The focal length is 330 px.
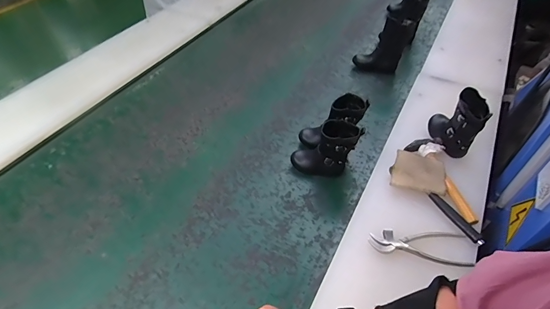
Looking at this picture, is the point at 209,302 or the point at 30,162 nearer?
the point at 209,302

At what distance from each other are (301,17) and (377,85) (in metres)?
0.589

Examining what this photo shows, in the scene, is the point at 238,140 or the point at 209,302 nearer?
the point at 209,302

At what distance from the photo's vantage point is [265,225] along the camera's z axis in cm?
75.4

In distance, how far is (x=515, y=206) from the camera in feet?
2.357

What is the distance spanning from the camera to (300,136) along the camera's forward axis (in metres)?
0.921

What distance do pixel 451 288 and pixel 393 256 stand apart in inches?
11.03

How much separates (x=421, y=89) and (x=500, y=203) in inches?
17.33

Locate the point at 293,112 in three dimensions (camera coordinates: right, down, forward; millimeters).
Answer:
(58, -135, 1034)

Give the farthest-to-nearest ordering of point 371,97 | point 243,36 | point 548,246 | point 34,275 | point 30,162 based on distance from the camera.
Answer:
point 243,36
point 371,97
point 30,162
point 34,275
point 548,246

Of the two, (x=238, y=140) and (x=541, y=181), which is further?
(x=238, y=140)

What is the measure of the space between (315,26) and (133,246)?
114.5cm

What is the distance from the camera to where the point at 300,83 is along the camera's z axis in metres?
1.162

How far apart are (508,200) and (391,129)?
0.339m

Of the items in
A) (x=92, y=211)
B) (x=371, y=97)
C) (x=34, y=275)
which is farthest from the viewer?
(x=371, y=97)

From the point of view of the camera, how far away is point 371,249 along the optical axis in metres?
0.681

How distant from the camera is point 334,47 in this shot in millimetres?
1320

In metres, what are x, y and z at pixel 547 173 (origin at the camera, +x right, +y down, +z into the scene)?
(0.517, 0.036, 0.618)

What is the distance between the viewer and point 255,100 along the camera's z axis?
3.618ft

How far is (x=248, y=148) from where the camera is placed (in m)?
0.926

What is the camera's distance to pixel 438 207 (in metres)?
0.705

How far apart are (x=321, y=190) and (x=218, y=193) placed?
26.1 cm

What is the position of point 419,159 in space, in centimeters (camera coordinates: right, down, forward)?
(34.7, 1.1, 78.1)
